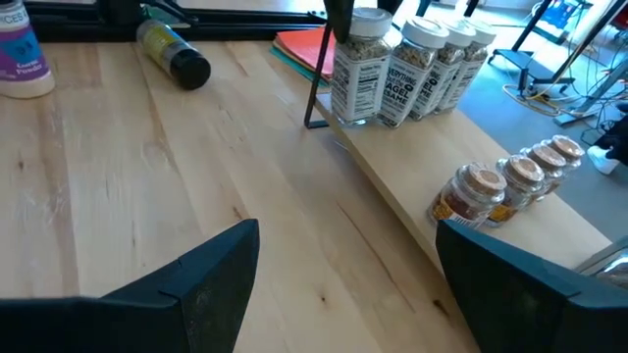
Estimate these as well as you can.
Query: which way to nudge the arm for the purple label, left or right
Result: left
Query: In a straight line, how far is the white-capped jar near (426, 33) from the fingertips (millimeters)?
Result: 254 mm
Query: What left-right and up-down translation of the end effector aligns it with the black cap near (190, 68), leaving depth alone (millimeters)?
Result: 166 mm left, 46 mm up
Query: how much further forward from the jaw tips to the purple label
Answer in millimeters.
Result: 226 mm
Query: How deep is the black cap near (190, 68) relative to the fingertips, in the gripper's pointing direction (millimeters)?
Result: 305 mm
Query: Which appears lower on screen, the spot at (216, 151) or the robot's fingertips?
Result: the robot's fingertips
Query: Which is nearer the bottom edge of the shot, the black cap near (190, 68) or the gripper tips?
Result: the gripper tips
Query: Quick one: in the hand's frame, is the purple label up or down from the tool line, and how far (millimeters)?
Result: 55 mm up
